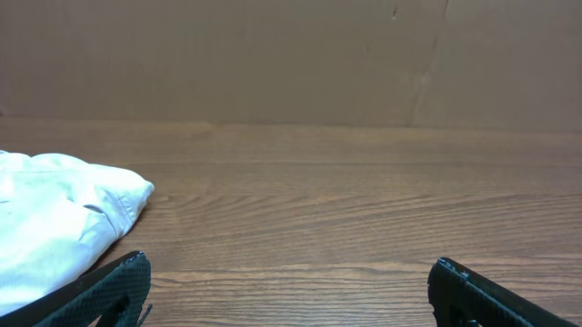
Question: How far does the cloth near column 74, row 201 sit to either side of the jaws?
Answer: Left: 204 mm.

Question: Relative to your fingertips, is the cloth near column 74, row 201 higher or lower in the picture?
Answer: Higher.

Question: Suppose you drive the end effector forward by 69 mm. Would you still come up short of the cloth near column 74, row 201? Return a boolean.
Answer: True

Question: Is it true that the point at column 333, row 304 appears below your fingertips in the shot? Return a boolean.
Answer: True.

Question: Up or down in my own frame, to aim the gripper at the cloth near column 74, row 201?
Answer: Down.

